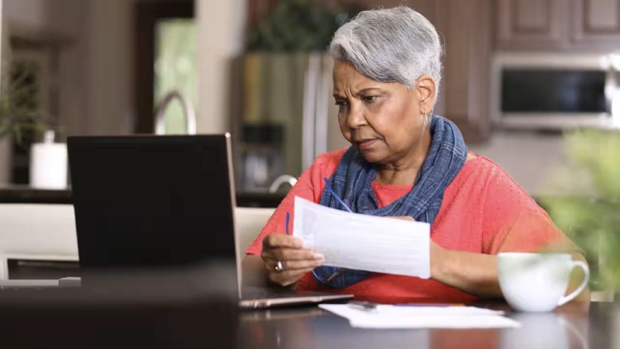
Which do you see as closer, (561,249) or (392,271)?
(561,249)

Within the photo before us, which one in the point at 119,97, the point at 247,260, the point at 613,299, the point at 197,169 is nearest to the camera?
the point at 613,299

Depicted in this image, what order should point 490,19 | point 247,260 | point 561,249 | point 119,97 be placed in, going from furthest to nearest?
1. point 119,97
2. point 490,19
3. point 247,260
4. point 561,249

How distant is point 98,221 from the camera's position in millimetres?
2181

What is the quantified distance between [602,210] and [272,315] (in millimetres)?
1035

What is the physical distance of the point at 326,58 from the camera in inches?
318

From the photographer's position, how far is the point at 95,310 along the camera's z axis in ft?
6.73

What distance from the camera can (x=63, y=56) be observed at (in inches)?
450

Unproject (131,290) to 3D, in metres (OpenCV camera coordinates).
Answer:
(-0.27, 0.18, 2.19)

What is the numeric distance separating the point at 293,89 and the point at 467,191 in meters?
5.33

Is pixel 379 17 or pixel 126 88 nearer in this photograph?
pixel 379 17

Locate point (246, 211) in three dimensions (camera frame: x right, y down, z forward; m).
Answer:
(-0.16, 0.09, 3.59)

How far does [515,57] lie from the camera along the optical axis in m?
8.36

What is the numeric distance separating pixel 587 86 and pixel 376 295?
5.64 metres

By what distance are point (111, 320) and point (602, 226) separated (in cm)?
97

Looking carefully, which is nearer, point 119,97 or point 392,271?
point 392,271

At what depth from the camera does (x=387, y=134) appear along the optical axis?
2.96m

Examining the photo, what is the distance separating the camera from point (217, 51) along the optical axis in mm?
8807

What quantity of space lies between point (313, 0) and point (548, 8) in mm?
1405

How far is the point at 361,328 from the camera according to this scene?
1840 mm

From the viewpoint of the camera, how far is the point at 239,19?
8968mm

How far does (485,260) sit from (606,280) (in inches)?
54.6

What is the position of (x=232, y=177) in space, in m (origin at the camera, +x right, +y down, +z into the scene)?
(-0.11, 0.00, 2.00)
